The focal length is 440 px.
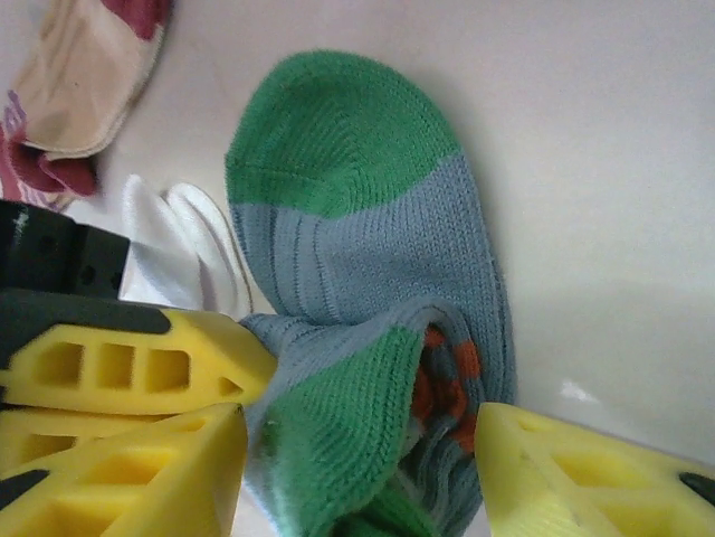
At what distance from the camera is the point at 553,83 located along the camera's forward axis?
3.53 inches

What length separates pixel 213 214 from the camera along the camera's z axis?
187 millimetres

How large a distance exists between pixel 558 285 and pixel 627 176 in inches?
1.05

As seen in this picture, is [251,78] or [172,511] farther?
[251,78]

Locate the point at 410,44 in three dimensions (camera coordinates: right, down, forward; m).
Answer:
(0.014, -0.056, 0.109)

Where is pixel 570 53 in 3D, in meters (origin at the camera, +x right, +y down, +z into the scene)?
(0.043, -0.043, 0.086)

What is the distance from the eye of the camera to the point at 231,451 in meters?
0.086

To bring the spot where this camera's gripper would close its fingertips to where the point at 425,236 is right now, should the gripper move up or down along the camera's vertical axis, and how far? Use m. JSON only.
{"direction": "up", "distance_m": 0.041}

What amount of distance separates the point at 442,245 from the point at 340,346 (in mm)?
34

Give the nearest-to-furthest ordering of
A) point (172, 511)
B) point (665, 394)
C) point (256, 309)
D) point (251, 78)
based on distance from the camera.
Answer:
1. point (172, 511)
2. point (665, 394)
3. point (251, 78)
4. point (256, 309)

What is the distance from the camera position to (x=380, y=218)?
0.370 ft

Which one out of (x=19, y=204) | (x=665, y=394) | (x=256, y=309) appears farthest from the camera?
(x=256, y=309)

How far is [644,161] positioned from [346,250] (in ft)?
0.228

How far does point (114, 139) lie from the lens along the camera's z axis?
0.237 meters

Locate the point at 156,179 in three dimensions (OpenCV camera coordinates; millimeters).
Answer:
(-97, -44, 214)

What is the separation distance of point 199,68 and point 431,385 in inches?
5.85

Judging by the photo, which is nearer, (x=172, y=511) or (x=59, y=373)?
(x=172, y=511)

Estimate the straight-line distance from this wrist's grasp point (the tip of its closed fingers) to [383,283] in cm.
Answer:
3.8

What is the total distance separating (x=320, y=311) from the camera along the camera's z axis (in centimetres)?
13.0

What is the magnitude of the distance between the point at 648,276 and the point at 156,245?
0.203m

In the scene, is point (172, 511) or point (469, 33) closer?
point (172, 511)

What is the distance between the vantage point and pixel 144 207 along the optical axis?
0.709 feet

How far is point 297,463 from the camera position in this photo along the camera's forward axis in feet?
0.261

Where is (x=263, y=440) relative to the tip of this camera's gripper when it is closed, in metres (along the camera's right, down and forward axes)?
(-0.021, 0.004, 0.001)

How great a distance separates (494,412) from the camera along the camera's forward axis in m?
0.085

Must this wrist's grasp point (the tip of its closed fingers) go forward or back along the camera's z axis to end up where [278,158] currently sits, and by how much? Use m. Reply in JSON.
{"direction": "forward", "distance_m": 0.028}

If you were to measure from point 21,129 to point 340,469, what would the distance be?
9.99 inches
